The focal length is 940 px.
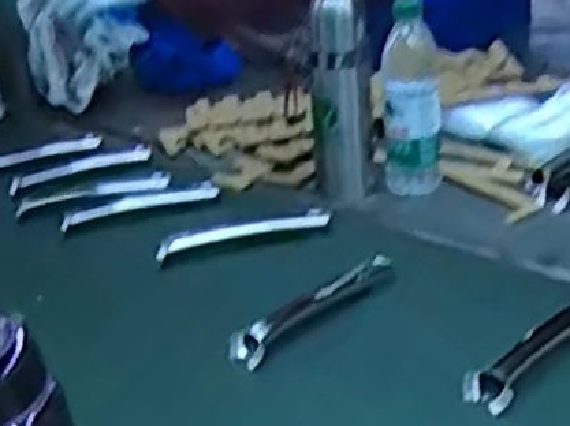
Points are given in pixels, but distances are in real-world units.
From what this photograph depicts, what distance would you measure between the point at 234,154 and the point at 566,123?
1.385ft

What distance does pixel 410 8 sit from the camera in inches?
41.03

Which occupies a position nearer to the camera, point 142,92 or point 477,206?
point 477,206

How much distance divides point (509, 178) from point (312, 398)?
41.7cm

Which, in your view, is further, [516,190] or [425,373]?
[516,190]

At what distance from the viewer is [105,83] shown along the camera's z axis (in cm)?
154.3

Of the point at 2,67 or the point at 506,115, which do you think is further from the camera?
the point at 2,67

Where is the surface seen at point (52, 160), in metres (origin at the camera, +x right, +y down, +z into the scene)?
(-0.317, -0.072, 1.265)

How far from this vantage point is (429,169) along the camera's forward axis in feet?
3.73

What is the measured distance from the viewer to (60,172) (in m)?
1.23

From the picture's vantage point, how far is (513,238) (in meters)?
1.01

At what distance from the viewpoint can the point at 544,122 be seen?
3.948 ft

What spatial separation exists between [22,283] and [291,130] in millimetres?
407

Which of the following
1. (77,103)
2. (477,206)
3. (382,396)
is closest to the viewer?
(382,396)

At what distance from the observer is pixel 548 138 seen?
1170 mm

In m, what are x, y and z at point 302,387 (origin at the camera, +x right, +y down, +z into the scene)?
(0.015, 0.156, 0.845)

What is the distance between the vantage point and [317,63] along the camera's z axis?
1076 mm

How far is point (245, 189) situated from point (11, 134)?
0.53 m

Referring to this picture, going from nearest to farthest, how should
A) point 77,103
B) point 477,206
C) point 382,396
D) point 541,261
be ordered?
point 382,396, point 541,261, point 477,206, point 77,103

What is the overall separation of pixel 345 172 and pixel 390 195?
0.06 m

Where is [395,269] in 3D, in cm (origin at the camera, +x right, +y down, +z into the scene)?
(10.9, 5.6, 95.0)

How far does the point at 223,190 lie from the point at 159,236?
0.469ft

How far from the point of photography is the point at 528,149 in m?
1.17
